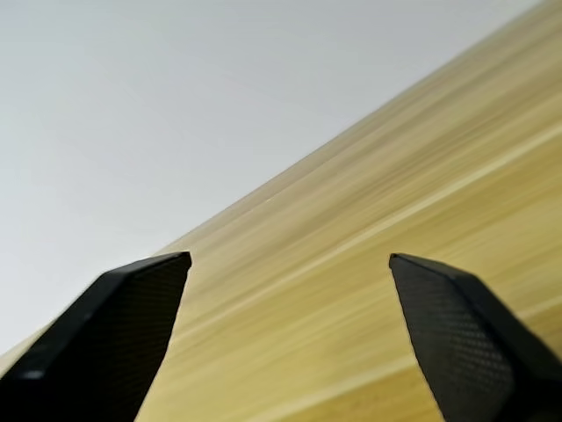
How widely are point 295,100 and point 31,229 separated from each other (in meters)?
0.628

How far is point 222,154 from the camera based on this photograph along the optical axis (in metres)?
0.511

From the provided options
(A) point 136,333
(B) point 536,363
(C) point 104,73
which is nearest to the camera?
(B) point 536,363

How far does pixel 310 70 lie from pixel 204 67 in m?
0.176

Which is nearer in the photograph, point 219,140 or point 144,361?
point 144,361

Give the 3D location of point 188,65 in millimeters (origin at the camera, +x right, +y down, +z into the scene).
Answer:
(-159, -268, 440)

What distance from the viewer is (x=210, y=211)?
1.847 feet

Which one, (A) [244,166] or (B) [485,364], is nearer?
(B) [485,364]

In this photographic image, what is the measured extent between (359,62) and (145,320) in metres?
0.504

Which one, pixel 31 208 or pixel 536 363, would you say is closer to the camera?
pixel 536 363

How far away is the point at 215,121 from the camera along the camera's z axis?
481mm

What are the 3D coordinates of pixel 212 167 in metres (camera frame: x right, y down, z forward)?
(-0.141, -0.120, 0.524)

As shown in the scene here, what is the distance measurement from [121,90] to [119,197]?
20.5cm

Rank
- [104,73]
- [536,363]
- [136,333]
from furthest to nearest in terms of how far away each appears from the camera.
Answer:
[104,73] > [136,333] > [536,363]

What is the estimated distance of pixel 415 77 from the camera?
46.1 centimetres

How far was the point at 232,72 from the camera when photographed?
0.443 metres

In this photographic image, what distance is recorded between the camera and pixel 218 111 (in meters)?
0.471

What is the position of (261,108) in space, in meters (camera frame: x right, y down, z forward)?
(-0.041, -0.212, 0.470)

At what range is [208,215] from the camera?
566 mm

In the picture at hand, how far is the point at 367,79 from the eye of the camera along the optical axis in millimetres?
457

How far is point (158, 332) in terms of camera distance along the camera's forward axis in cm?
7.7

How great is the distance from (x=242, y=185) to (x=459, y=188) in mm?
407

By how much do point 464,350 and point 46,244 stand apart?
790 mm
